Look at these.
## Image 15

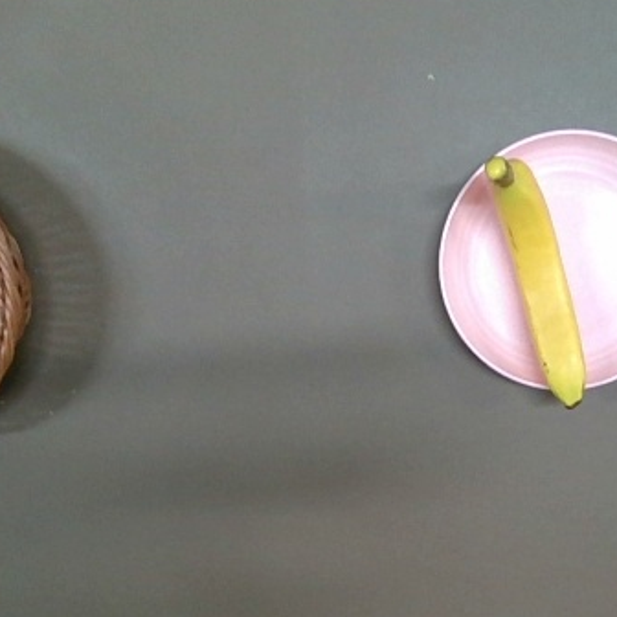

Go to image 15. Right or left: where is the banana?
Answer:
right
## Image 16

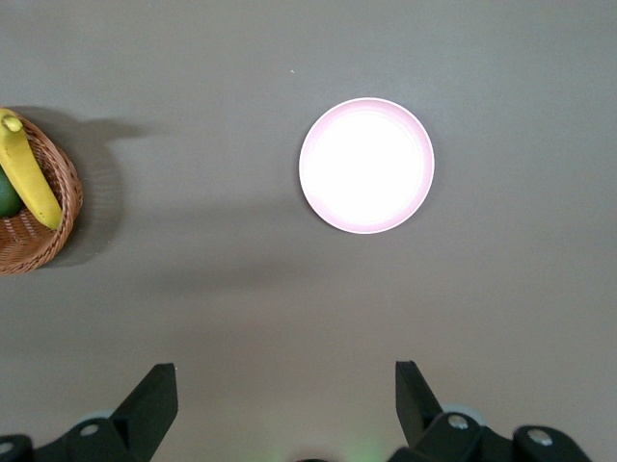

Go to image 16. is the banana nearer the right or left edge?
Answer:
left
